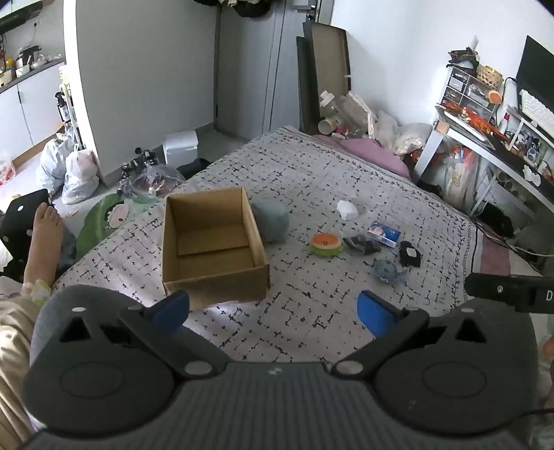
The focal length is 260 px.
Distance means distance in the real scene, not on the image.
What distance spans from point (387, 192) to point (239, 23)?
1.34m

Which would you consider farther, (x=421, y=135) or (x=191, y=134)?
(x=191, y=134)

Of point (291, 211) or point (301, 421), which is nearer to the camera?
point (301, 421)

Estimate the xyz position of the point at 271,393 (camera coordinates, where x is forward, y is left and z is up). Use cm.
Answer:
(5.0, 0.1, -3.6)

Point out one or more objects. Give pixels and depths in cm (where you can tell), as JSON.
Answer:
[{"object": "cluttered desk", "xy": [491, 138]}, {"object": "grey-blue cushion", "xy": [272, 221], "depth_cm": 47.5}, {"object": "patterned bedspread", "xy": [311, 311], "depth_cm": 41.2}, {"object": "light blue plush", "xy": [386, 270], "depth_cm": 45.2}, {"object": "blue-white packet", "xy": [384, 234], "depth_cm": 50.8}, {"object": "pink pillow", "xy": [377, 154], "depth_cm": 80.4}]

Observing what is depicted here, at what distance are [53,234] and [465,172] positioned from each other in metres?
1.35

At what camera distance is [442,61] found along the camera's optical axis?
728 mm

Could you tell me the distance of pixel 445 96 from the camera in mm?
723

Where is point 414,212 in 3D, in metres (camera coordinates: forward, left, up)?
(0.614, -0.375, 0.051)

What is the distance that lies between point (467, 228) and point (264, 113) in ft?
4.27

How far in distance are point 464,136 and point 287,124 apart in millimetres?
1061

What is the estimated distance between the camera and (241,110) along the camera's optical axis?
156.6cm

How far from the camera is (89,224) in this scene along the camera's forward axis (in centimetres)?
104.9

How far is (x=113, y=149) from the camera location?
1.20 meters

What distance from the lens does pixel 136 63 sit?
1.00 metres

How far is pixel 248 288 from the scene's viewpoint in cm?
37.8

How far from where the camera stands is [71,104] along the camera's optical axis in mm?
990

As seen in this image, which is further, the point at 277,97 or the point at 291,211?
the point at 277,97
